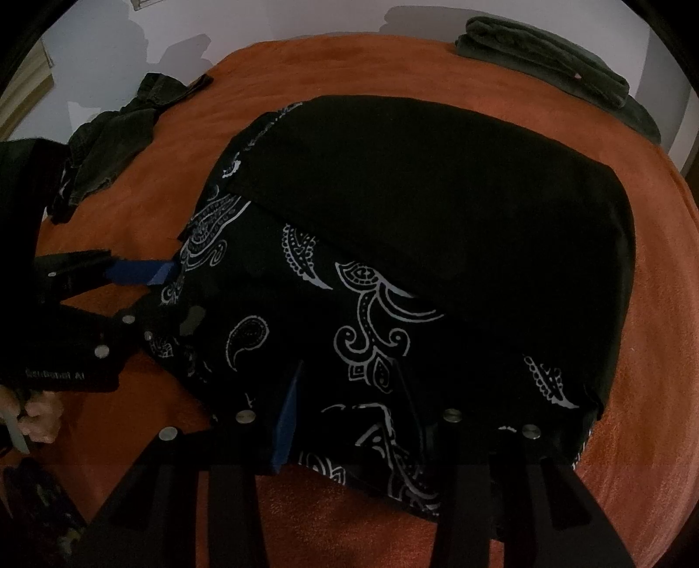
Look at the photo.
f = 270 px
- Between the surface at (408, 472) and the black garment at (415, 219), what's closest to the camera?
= surface at (408, 472)
